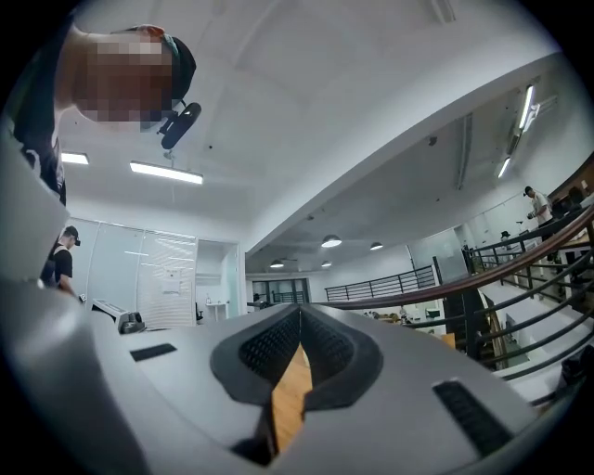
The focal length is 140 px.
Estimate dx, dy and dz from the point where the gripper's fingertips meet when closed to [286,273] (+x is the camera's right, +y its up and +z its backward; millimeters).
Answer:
(-585, -1565, -6042)

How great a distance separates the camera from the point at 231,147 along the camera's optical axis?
222.8 centimetres

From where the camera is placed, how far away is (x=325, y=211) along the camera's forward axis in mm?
3772

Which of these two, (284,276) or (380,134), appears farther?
(284,276)

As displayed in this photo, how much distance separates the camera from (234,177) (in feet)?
9.364

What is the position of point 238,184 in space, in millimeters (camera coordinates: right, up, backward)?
(-1420, 1241, -3036)

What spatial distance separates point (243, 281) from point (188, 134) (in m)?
3.065

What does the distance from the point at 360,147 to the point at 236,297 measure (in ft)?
11.003

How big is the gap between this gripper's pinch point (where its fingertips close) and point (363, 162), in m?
1.378

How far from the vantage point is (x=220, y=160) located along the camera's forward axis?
2.392m

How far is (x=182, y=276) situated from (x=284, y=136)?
10.650 ft

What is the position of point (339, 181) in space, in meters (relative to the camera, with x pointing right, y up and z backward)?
(0.401, 0.565, -1.344)

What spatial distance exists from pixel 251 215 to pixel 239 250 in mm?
868

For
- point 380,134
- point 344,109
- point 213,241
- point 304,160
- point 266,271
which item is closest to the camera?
point 380,134

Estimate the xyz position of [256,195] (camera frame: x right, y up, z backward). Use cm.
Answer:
(-101.3, 98.7, -317.0)

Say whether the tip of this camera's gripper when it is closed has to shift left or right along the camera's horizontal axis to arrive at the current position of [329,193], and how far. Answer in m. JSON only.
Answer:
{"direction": "right", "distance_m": 0.345}

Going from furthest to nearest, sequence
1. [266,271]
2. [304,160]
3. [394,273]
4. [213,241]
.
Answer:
[266,271]
[394,273]
[213,241]
[304,160]

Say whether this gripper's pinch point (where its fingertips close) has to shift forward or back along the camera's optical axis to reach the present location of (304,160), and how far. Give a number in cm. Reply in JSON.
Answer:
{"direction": "forward", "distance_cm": 172.2}

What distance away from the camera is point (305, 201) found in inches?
65.75

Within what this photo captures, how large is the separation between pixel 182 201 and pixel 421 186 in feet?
19.598

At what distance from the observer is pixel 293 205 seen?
186.3 cm

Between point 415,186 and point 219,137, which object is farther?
point 415,186

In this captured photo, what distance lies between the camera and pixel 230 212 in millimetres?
3195

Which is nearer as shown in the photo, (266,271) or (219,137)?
(219,137)

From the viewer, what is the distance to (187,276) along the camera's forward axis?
2.274 meters

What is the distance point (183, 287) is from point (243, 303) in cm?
125.4

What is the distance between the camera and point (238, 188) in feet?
10.365
